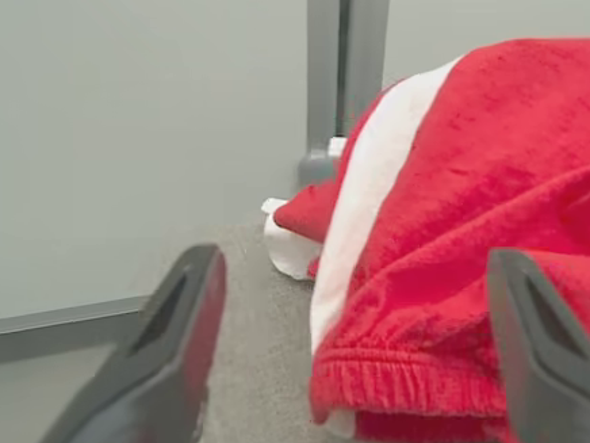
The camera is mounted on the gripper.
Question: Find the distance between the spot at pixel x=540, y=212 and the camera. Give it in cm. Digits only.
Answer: 20.5

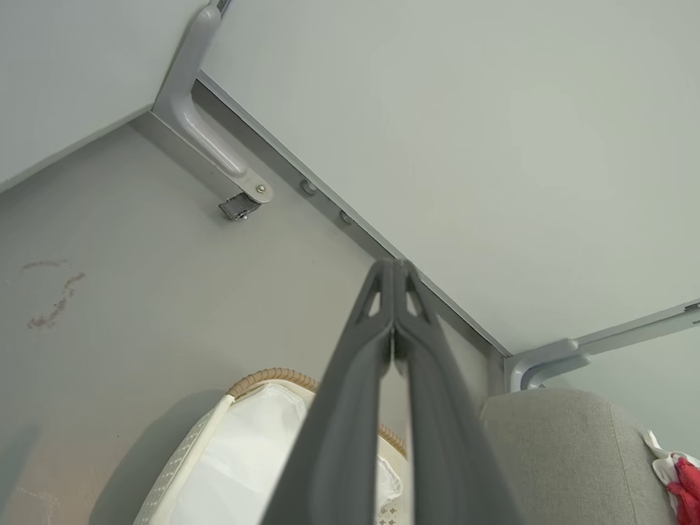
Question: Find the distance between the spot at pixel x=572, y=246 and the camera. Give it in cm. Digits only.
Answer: 62.1

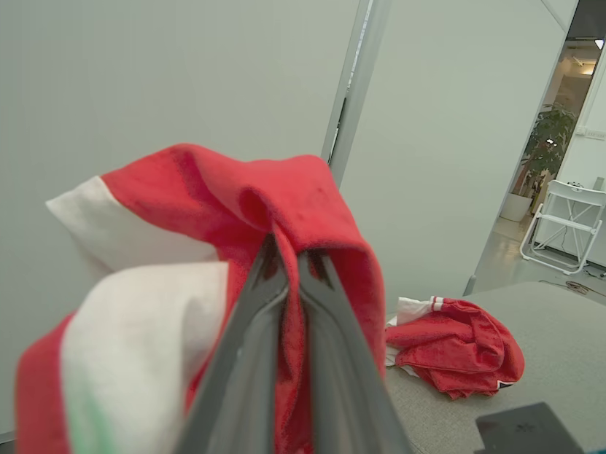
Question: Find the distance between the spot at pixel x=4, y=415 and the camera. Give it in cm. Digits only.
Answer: 52.5

